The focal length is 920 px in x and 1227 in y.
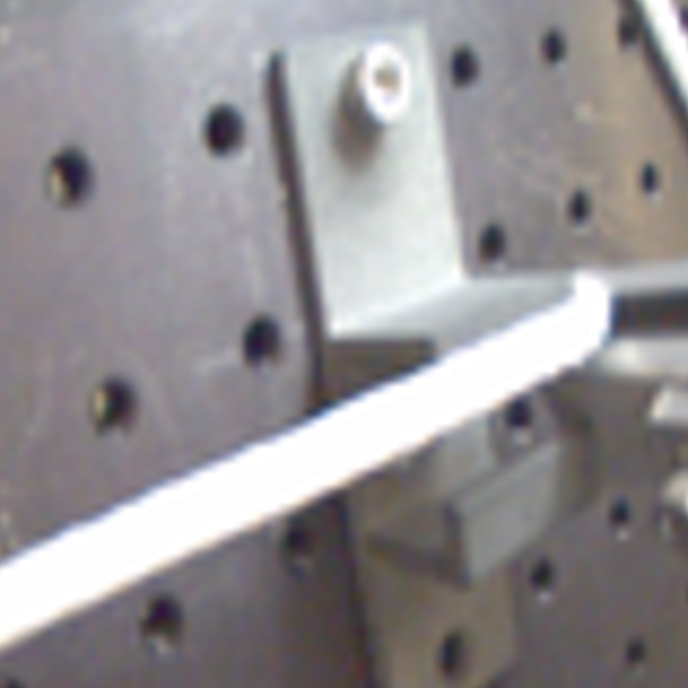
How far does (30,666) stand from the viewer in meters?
0.115

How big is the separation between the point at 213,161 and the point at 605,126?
88 mm

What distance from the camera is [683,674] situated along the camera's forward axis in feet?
0.642

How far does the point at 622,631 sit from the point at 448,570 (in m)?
0.077

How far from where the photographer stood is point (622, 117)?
0.600ft

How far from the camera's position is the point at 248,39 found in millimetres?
134

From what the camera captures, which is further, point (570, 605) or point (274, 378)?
point (570, 605)

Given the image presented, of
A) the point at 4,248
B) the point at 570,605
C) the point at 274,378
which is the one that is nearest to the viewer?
the point at 4,248

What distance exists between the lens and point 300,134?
0.135 meters

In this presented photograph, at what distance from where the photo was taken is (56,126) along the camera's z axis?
0.386 feet

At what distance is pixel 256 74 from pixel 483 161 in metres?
0.046

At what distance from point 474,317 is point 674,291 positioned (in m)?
0.028

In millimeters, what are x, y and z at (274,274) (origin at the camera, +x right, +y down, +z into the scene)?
(-10, -8, 136)

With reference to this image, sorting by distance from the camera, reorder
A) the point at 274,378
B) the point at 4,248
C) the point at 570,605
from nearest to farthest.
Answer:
the point at 4,248
the point at 274,378
the point at 570,605

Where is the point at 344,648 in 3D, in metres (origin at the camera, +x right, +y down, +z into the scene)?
(0.000, 0.037, 0.143)

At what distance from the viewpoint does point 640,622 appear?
18.6cm

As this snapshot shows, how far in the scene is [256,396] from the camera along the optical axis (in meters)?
0.135

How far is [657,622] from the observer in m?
0.189

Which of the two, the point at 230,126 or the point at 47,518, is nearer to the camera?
the point at 47,518

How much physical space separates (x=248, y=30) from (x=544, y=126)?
2.49 inches

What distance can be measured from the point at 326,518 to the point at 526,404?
0.152 ft

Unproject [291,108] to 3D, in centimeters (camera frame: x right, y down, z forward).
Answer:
(-0.8, -2.6, 13.4)
